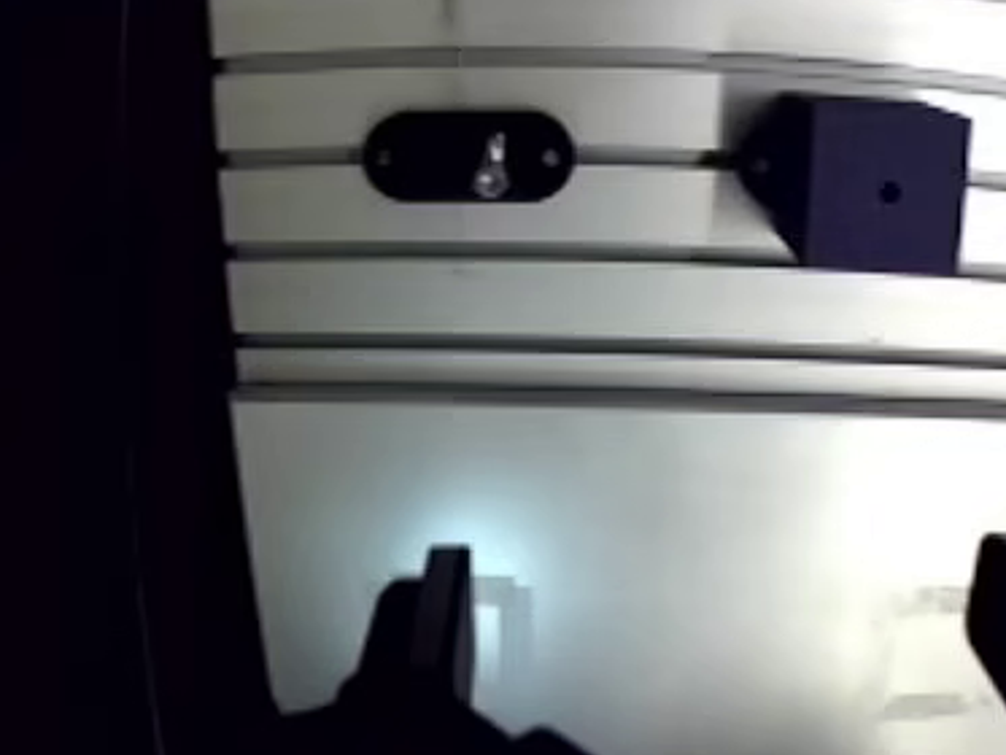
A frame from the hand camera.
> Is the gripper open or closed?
It's open.
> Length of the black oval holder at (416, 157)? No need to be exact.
11cm
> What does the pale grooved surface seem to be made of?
It seems to be made of metal, probably aluminium.
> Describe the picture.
A gripper's dark fingers are over a pale, grooved surface holding a black oval piece with a small shiny metal part on it and a dark blue block with a small hole.
